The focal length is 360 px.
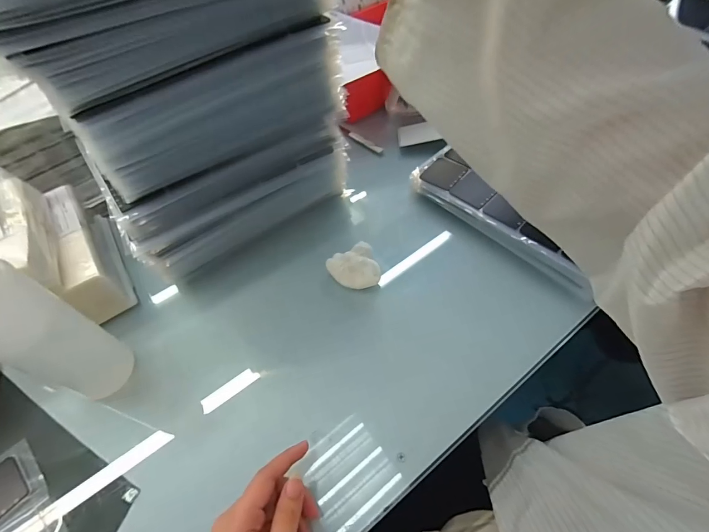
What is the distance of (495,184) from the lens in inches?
11.07

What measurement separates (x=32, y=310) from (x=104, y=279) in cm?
11.5

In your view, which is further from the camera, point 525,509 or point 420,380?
point 420,380

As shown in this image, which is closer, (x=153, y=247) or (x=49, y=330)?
(x=49, y=330)

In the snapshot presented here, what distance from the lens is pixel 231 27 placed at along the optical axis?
1.081ft

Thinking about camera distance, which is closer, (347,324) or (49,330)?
(49,330)

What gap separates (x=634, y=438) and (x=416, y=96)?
0.962ft

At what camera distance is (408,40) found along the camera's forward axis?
23.9cm

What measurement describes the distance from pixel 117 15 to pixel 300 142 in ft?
0.69

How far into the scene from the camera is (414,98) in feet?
0.89

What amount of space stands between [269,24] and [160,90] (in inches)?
4.74

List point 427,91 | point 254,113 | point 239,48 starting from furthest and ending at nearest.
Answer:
point 254,113
point 239,48
point 427,91

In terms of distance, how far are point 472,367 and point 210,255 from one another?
1.328ft

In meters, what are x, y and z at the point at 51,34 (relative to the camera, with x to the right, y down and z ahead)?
(-0.214, -0.164, 0.255)

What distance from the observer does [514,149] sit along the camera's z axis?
0.24 m

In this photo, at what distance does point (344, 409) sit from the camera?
1.944 ft

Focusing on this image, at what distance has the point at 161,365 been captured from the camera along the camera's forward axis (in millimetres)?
503

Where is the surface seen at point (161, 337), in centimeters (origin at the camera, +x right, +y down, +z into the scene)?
(-26.6, 9.8, 49.7)

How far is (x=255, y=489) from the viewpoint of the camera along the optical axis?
285 mm

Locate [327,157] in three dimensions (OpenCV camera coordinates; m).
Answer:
(-0.035, -0.141, 0.473)

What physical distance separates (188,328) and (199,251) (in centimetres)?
14.3

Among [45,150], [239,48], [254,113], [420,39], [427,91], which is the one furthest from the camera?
[45,150]

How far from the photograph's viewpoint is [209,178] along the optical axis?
414 mm
